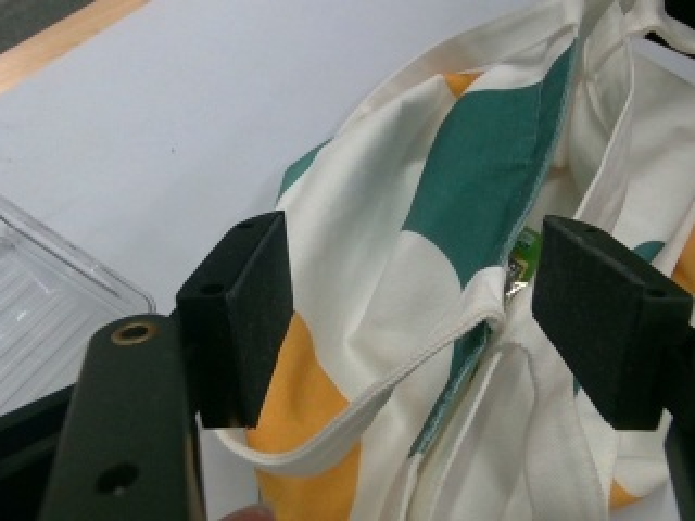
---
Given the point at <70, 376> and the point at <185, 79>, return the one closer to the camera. point at <70, 376>
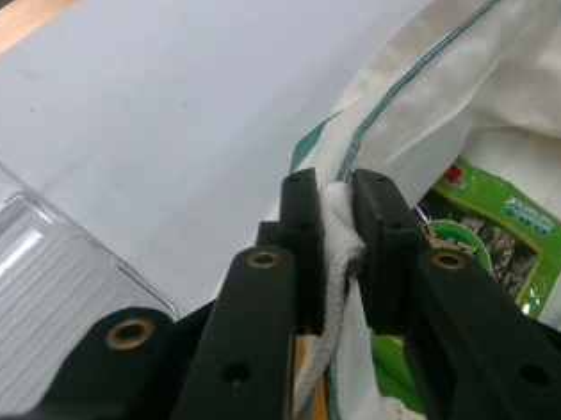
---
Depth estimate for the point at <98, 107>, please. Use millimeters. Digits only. 270
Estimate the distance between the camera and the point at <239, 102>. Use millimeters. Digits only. 273
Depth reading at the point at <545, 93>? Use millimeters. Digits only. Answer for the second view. 222
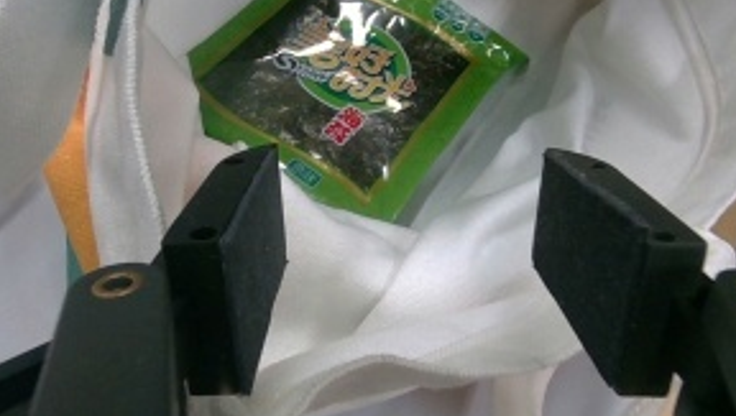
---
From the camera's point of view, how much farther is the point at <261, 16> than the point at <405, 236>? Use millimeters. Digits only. 54
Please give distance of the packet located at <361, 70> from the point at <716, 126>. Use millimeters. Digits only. 138
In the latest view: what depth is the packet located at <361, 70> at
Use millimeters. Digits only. 235
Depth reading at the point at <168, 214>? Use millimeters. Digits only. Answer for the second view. 241
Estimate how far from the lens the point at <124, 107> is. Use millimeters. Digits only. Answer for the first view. 347
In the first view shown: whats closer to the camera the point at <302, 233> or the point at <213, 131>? point at <302, 233>
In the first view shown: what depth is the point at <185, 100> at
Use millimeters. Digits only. 354
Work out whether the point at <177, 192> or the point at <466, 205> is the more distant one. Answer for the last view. point at <466, 205>
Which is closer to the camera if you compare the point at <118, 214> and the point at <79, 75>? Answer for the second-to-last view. point at <118, 214>
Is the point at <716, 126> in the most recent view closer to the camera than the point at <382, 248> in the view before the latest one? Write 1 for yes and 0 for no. 0
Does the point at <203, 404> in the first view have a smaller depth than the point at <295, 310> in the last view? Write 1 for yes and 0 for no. 1
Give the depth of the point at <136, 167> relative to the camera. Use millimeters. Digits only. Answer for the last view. 101
